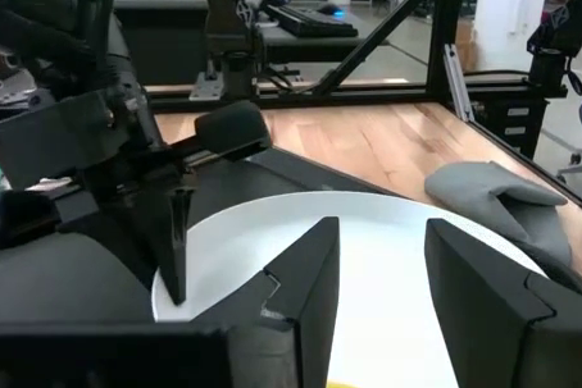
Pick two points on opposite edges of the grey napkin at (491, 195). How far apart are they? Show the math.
Real span ~ 13.4 cm
Opposite edges: (438, 169), (563, 231)
Span in pixels = sqrt((563 - 438)**2 + (231 - 169)**2) = 140 px
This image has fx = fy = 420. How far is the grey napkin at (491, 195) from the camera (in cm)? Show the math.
Distance from the camera = focal length * real span / span in pixels = 420 * 13.4 / 140 = 40.2 cm
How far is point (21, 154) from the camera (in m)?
0.21
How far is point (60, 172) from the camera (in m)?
0.22
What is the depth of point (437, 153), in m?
0.57
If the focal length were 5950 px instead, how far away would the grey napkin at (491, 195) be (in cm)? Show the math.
Distance from the camera = focal length * real span / span in pixels = 5950 * 13.4 / 140 = 569.5 cm
